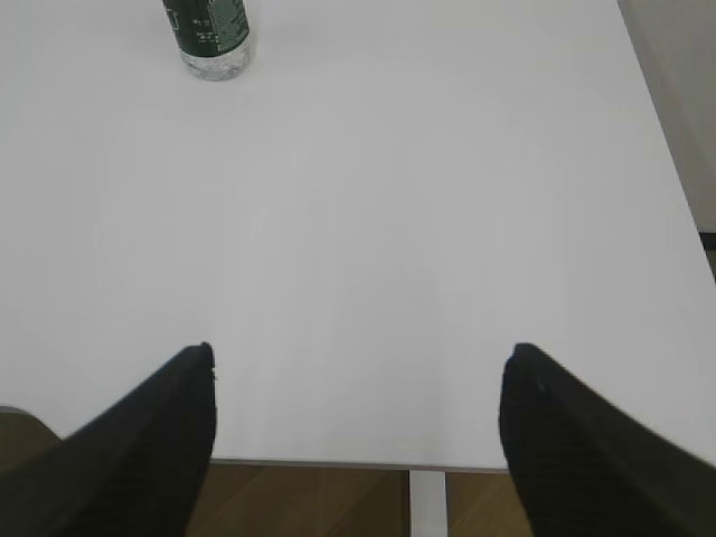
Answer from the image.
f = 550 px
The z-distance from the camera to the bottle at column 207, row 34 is 41 cm.
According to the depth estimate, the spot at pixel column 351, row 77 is 47 cm from the camera.
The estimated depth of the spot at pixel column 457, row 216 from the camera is 40 cm.
